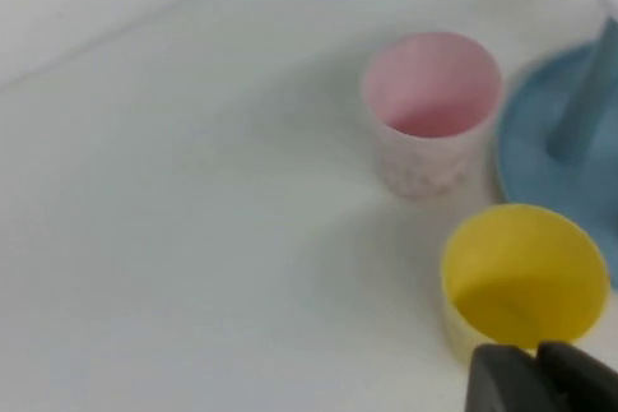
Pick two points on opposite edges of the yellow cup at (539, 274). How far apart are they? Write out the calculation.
Real span ≈ 9.1 cm
Edges: (443, 292), (605, 263)
Span in the image = √((605 - 443)² + (292 - 263)²) = 165 px
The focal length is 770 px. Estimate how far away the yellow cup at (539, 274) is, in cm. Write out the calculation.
Depth = focal length × real span / span in the image = 770 × 9.1 / 165 = 42.5 cm
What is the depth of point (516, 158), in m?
0.510
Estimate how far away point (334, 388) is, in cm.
45.6
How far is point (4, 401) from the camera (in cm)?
48.5
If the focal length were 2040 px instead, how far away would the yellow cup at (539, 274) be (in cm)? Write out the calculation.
Depth = focal length × real span / span in the image = 2040 × 9.1 / 165 = 112.5 cm
